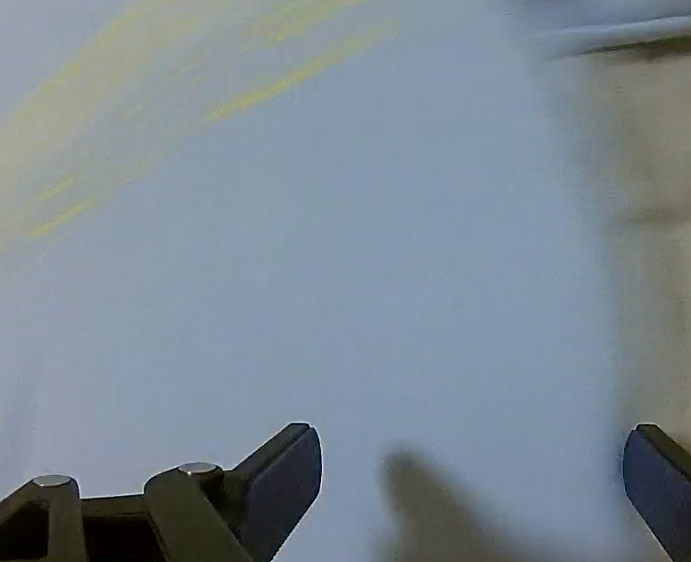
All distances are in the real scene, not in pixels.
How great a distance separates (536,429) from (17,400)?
196 millimetres

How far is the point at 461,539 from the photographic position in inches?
6.26

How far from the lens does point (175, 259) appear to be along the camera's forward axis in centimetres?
21.2

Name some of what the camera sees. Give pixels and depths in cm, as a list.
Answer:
- blurred lettering (156, 71): 22.8 cm

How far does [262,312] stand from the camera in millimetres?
196

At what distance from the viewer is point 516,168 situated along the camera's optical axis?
170 millimetres

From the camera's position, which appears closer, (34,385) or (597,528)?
(597,528)

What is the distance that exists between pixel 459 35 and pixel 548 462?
11.8 cm

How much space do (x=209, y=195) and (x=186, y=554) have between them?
0.146m

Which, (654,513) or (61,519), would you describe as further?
(654,513)

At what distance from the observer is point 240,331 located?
0.198 m

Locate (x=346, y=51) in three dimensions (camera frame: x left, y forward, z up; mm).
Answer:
(1, 196, 69)

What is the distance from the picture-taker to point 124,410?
215mm

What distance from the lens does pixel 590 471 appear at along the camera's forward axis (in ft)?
0.482

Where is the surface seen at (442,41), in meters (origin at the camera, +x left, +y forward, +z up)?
(-0.026, 0.184, 0.069)

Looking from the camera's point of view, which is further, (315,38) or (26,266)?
(26,266)

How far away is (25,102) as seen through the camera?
26.8 centimetres

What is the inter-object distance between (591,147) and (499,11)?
1.94 inches
